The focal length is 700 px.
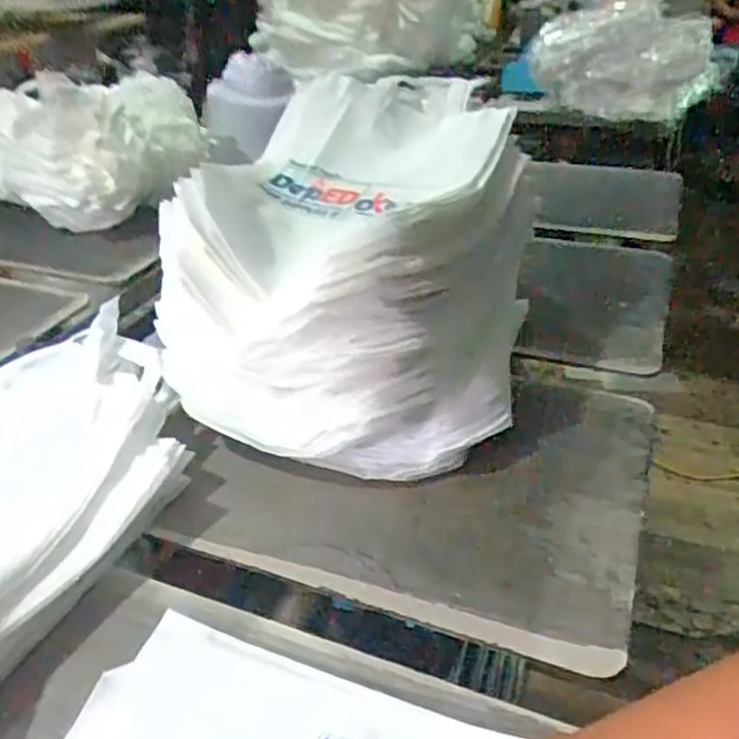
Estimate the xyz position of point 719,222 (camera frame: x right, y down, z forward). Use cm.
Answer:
(125.5, -52.8, 250.2)

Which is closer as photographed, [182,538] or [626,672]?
[626,672]

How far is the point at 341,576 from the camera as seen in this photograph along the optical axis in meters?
0.65

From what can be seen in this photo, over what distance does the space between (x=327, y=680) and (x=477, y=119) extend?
0.80 meters

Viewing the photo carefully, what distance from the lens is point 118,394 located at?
749 millimetres

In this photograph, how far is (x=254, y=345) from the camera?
70.2 centimetres

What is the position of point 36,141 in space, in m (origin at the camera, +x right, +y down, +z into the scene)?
(-0.650, -0.444, 1.361)

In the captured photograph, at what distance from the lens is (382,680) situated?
56.5 cm

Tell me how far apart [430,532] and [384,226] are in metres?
0.30

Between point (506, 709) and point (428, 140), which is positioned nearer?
point (506, 709)

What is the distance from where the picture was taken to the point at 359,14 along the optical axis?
234.7cm

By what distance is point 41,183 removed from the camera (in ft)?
4.25

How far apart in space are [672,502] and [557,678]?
5.028 ft

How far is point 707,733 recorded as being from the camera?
13.87 inches

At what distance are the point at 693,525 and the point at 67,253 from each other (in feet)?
5.67

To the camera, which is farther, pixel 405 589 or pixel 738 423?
pixel 738 423

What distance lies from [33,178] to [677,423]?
6.195 ft

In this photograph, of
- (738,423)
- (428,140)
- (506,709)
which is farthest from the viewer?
(738,423)

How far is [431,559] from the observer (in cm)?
66.7

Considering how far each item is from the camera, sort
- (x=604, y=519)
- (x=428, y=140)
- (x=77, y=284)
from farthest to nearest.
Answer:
(x=77, y=284) > (x=428, y=140) > (x=604, y=519)

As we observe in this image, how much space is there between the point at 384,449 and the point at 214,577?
223mm

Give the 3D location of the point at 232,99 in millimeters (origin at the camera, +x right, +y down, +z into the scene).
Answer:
(-315, -619, 1601)

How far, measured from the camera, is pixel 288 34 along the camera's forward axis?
2.50 meters
